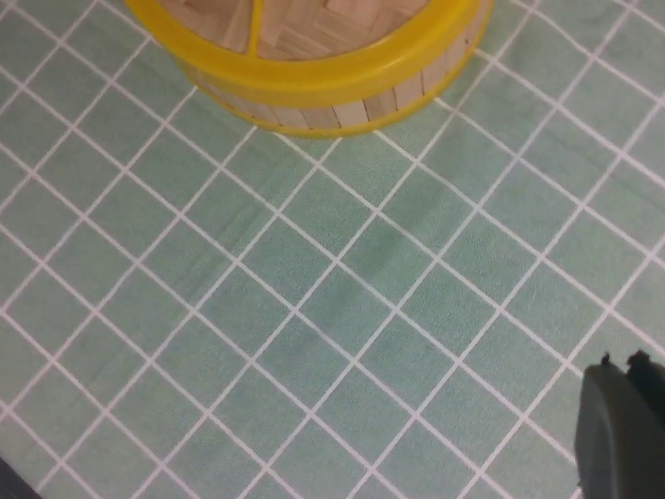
Prompt: Camera-to-basket @ column 337, row 111 range?
(A) 14 centimetres (B) 37 centimetres (C) 23 centimetres (D) 8 centimetres
Response: B

Prompt: How far is the surface at column 488, row 461 to the basket @ column 337, row 111?
(A) 22 centimetres (B) 6 centimetres (C) 3 centimetres (D) 11 centimetres
Response: A

Prompt: Tell me whether the surface at column 363, row 90 is closer to the camera than the surface at column 206, row 270.
(A) No (B) Yes
Response: B

Prompt: How much distance lies between the surface at column 584, row 159 and the surface at column 465, row 132, point to point?
(A) 5 centimetres (B) 8 centimetres
Response: B

Prompt: Determine whether the surface at column 465, row 132 is positioned at a distance of less than 80 centimetres from the camera.
(A) Yes (B) No
Response: A

Prompt: Estimate depth: the surface at column 584, row 159.
(A) 78 centimetres (B) 19 centimetres (C) 39 centimetres
Response: C

Prompt: How far away from the viewer does the surface at column 369, row 213 sit?
(A) 40 centimetres (B) 85 centimetres
Response: A

Prompt: What's the camera's distance to the surface at column 488, row 461?
(A) 36 centimetres (B) 22 centimetres
Response: A

